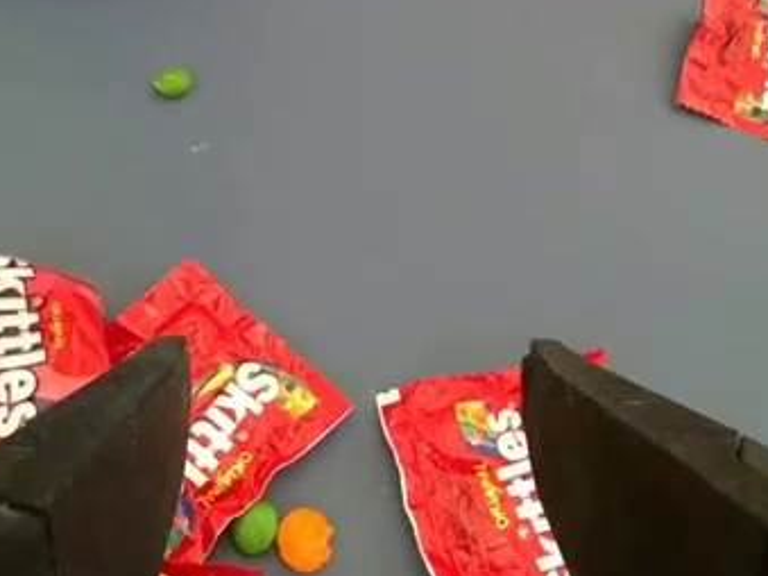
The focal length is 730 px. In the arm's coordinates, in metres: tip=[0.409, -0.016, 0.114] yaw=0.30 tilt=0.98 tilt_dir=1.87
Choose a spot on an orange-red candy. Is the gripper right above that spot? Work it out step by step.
Orange-red candy: at (306, 529)
Spot straight below the gripper: (332, 547)
Error right in the image ≈ -0.007 m
Error up in the image ≈ 0.004 m
Image right, in the arm's axes = (cos(yaw), sin(yaw)) = (cos(0.30), sin(0.30)) = (0.955, 0.296)
Image up, in the arm's axes = (-sin(yaw), cos(yaw)) = (-0.296, 0.955)
Move = error right × image right + error up × image up = -0.007 × (0.955, 0.296) + 0.004 × (-0.296, 0.955) = (-0.008, 0.002) m
Target = tip + move = (0.409, -0.016) + (-0.008, 0.002) = (0.401, -0.014) m
Length of the move = √((-0.008)² + 0.002²) = 0.008 m
Lined up (within 0.02 m)? 0.008 < 0.02, so yes
